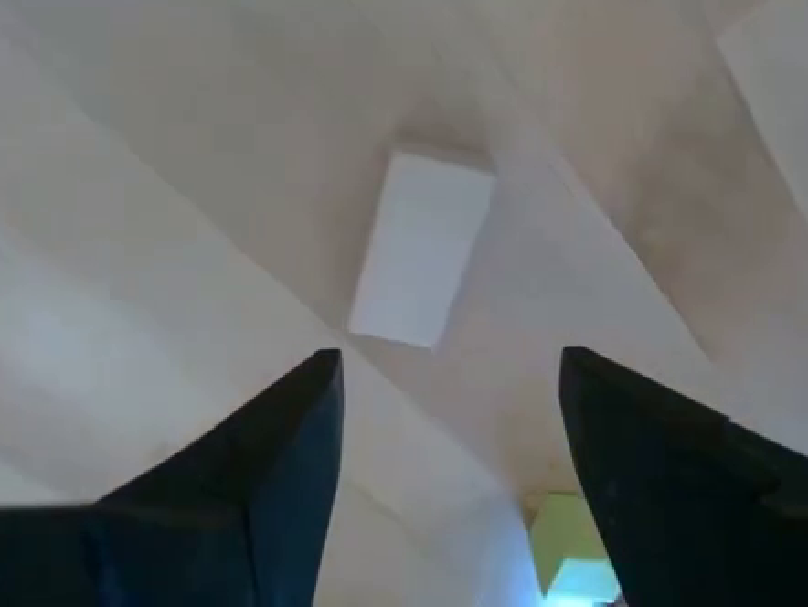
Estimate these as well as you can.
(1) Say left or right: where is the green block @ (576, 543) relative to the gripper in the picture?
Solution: right
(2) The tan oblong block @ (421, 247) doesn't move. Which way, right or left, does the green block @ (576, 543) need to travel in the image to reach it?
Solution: left
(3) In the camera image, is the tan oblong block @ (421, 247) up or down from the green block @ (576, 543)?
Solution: up
